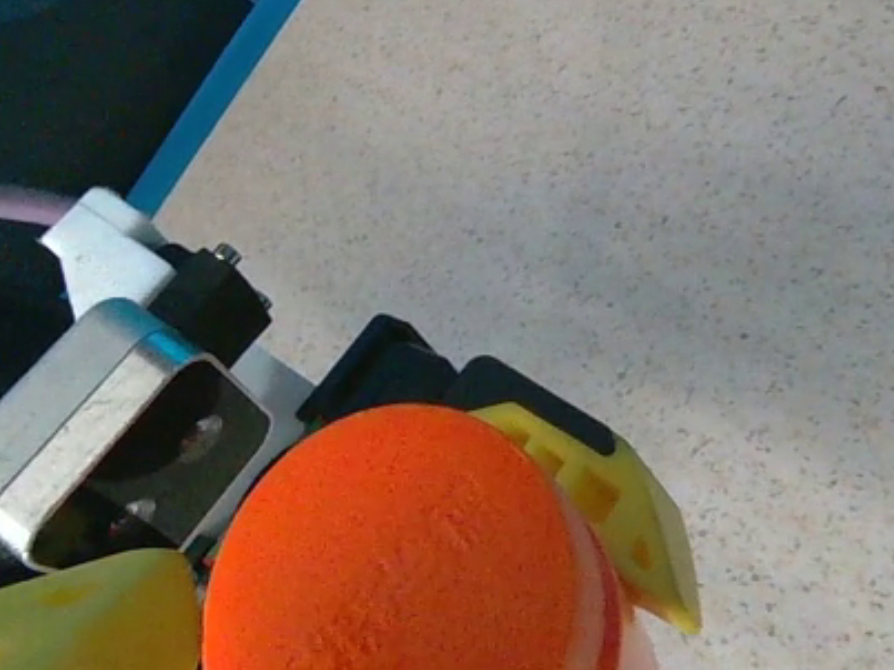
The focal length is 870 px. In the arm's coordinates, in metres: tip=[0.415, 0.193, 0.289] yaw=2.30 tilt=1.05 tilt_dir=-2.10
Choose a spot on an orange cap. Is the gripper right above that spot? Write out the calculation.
Orange cap: at (402, 617)
Spot straight below the gripper: (592, 600)
Gap right in the image ≈ -0.020 m
Gap up in the image ≈ -0.001 m
Image right, in the arm's axes = (cos(yaw), sin(yaw)) = (cos(2.30), sin(2.30)) = (-0.666, 0.746)
Image up, in the arm's axes = (-sin(yaw), cos(yaw)) = (-0.746, -0.666)
Move = gap right × image right + gap up × image up = -0.020 × (-0.666, 0.746) + (-0.001) × (-0.746, -0.666) = (0.014, -0.014) m
Goal = tip + move = (0.415, 0.193) + (0.014, -0.014) = (0.429, 0.179) m
Length of the move = √(0.014² + (-0.014)²) = 0.01980 m
Lined up (within 0.02 m)? 0.01980 < 0.02, so yes
